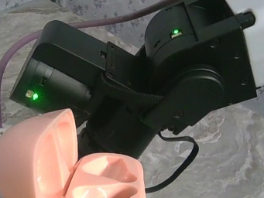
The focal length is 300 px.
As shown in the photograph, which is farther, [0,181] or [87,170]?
[87,170]

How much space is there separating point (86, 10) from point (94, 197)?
830 mm

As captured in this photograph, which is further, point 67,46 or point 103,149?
point 103,149

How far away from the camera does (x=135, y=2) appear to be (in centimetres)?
77.8

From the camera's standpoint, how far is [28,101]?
8.67 inches

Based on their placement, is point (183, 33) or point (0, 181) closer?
point (0, 181)

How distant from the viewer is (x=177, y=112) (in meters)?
0.209

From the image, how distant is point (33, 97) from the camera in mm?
218

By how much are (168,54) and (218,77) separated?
3.5cm

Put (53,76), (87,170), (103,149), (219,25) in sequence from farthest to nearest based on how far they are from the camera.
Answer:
(103,149)
(53,76)
(219,25)
(87,170)

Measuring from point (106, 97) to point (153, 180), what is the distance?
0.783 feet

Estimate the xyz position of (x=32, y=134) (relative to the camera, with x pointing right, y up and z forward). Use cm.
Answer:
(-2.2, -0.8, 6.5)

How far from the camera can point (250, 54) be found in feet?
0.657

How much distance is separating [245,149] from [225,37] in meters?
0.424

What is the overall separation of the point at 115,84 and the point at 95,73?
17 millimetres

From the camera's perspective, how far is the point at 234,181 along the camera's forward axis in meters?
0.496

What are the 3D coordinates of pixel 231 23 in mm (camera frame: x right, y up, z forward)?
(59, 45, 193)

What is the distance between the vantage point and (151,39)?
0.747 ft

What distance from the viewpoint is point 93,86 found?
0.743 ft

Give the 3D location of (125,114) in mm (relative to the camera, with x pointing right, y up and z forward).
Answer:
(-6, -12, 239)

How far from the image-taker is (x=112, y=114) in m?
0.242

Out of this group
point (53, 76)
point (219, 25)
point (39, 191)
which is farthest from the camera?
point (53, 76)
